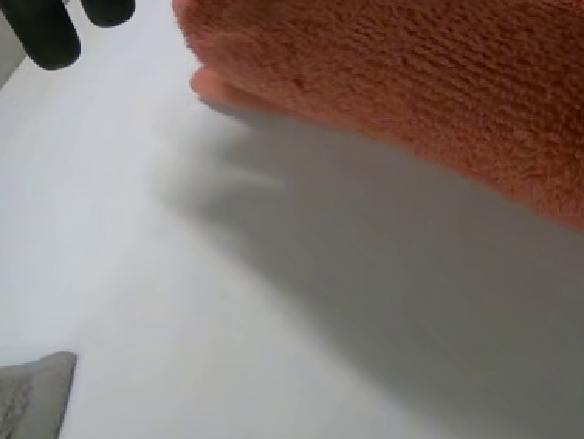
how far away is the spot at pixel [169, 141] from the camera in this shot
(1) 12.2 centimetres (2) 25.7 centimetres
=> (2)
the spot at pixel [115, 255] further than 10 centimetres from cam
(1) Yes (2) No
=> (1)
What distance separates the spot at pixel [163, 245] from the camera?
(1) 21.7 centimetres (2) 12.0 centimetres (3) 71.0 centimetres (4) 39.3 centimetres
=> (1)
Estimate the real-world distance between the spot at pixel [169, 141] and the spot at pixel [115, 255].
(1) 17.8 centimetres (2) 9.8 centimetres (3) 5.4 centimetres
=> (3)
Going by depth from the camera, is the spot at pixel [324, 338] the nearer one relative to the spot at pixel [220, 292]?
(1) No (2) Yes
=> (2)
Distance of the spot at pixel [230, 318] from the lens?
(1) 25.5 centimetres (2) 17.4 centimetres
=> (2)
